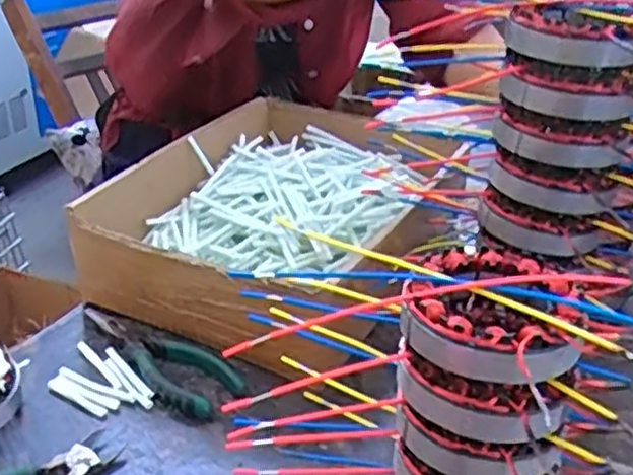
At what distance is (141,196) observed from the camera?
669 millimetres

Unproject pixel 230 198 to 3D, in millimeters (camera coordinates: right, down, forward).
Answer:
(-79, -36, 696)

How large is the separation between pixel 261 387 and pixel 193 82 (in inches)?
19.84

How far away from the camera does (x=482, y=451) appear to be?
37.3 centimetres

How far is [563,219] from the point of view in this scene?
0.527m

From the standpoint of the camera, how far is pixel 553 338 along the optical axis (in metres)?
0.345

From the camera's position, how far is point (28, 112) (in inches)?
78.23

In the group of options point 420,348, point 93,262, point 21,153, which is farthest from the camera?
point 21,153

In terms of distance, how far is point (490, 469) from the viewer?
376 mm

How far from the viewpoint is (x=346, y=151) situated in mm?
766

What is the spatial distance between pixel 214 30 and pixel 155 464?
0.419 meters

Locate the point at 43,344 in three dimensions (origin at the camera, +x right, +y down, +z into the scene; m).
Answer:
(-0.214, 0.084, 0.583)

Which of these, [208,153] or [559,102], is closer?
[559,102]

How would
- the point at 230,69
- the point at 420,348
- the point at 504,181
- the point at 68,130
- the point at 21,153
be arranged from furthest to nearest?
the point at 21,153 > the point at 68,130 > the point at 230,69 > the point at 504,181 > the point at 420,348

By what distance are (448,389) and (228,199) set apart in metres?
0.375

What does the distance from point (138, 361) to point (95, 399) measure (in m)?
0.042

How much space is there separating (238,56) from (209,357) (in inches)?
19.79

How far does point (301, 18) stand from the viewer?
99.8cm

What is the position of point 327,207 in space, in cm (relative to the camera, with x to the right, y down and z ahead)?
(0.9, -2.7, 68.0)

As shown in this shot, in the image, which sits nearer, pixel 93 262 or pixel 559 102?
pixel 559 102

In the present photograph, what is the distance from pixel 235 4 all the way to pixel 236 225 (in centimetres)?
20.8

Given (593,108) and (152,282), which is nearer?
(593,108)

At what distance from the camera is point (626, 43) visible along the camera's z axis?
460 millimetres
